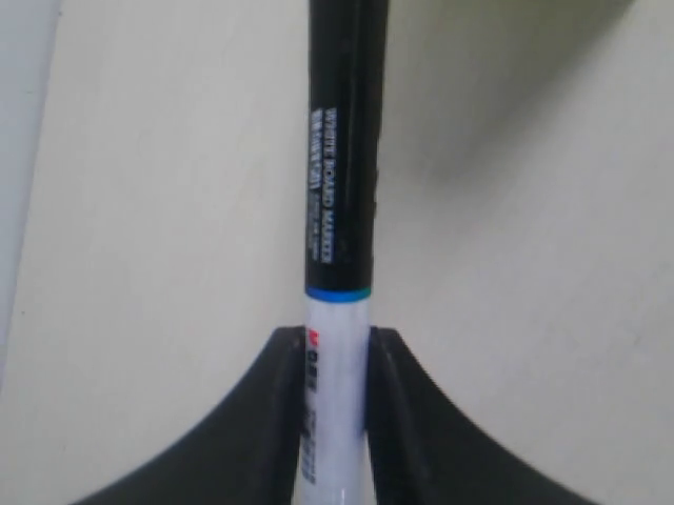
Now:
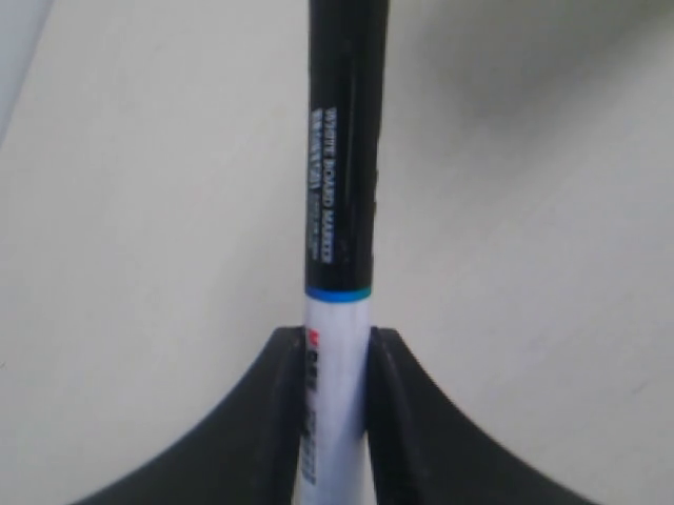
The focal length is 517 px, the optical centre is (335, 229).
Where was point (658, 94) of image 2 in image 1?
[592, 79]
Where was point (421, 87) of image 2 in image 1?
[387, 117]
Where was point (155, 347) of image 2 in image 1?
[201, 405]
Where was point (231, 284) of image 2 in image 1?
[257, 331]
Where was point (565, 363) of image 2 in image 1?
[570, 339]
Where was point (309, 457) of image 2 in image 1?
moved
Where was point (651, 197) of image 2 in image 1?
[608, 171]
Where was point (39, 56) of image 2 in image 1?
[49, 160]
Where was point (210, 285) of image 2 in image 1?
[239, 336]
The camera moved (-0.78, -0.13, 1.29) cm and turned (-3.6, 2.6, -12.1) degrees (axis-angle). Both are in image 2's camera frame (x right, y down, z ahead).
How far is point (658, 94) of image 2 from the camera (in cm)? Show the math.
In image 1: (592, 79)
Lens distortion: small
Corrected for the turn = (592, 79) rotated by (3.6, -2.6, 12.1) degrees = (596, 102)
Parallax in x = 596 - 658 = -62 px
Pixels from centre = 596 - 335 = 261 px
Depth = (focal length × move right - pixels from centre × move ahead) / parallax = (517 × (-0.78) - 261 × 1.29) / (-62) = (-403.26 - 336.69) / (-62) = -739.95 / (-62) = 11.9 cm
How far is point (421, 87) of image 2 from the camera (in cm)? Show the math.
In image 1: (387, 117)
Lens distortion: small
Corrected for the turn = (387, 117) rotated by (3.6, -2.6, 12.1) degrees = (390, 94)
Parallax in x = 390 - 421 = -31 px
Pixels from centre = 390 - 335 = 55 px
Depth = (focal length × move right - pixels from centre × move ahead) / parallax = (517 × (-0.78) - 55 × 1.29) / (-31) = (-403.26 - 70.95) / (-31) = -474.21 / (-31) = 15.3 cm
